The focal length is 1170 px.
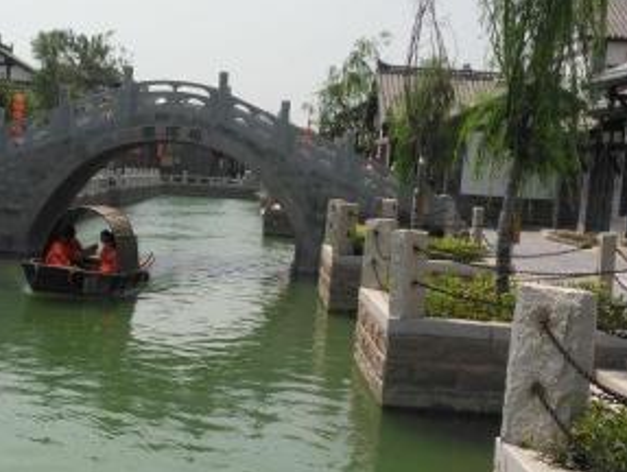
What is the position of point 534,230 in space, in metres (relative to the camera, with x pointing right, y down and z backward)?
(6.32, -0.11, -34.85)

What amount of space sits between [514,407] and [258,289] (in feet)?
61.5

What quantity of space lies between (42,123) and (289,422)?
58.1 feet

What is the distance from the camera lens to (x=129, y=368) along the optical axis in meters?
15.1

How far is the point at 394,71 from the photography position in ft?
156

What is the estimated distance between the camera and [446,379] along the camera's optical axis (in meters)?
12.9

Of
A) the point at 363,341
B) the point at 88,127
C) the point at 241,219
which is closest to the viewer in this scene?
the point at 363,341

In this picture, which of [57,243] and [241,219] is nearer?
[57,243]

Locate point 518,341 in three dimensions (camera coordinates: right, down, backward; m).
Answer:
(1.17, 0.62, -6.88)

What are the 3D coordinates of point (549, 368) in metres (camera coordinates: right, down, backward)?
(1.32, 0.75, -6.75)

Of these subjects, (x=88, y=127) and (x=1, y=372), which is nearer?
(x=1, y=372)

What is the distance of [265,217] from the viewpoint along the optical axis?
151 feet

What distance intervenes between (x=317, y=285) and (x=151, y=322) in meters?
7.38

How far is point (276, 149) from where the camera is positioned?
2758cm

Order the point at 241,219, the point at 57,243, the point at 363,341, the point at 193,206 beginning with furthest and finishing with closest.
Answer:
1. the point at 193,206
2. the point at 241,219
3. the point at 57,243
4. the point at 363,341

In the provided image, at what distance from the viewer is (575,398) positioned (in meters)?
6.76

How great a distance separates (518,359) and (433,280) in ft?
26.1

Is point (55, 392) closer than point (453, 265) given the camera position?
Yes

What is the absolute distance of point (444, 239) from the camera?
20830mm

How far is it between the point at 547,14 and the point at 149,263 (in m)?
11.6

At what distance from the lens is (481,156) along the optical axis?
15693mm

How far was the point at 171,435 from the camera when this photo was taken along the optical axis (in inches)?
452

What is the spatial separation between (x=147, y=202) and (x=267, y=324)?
4463cm
